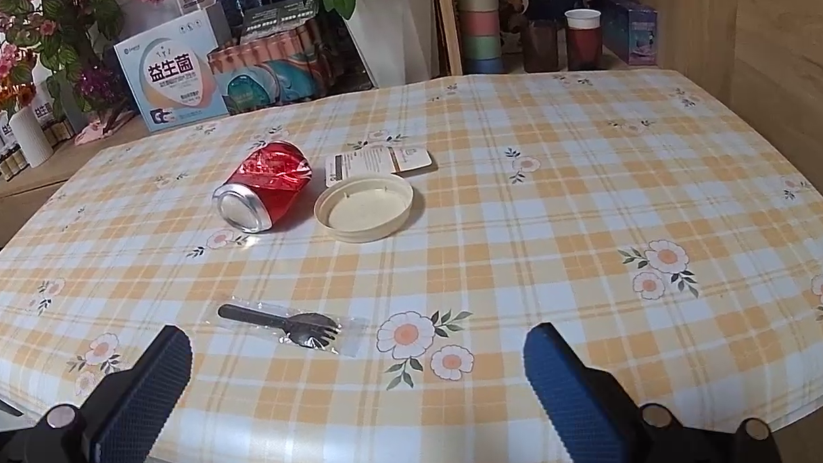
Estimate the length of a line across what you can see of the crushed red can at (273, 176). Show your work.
Physical size ≈ 10.6 cm
Edges: (228, 224), (300, 150)
Size in pixels = √((300 − 228)² + (224 − 150)²) = 103 px
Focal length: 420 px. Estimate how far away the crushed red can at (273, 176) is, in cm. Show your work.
Distance = focal length × physical size ÷ size in pixels = 420 × 10.6 ÷ 103 = 43.2 cm
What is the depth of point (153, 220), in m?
0.482
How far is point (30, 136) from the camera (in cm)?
103.4
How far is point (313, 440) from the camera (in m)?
0.222
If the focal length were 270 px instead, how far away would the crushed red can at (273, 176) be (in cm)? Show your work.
Distance = focal length × physical size ÷ size in pixels = 270 × 10.6 ÷ 103 = 27.8 cm
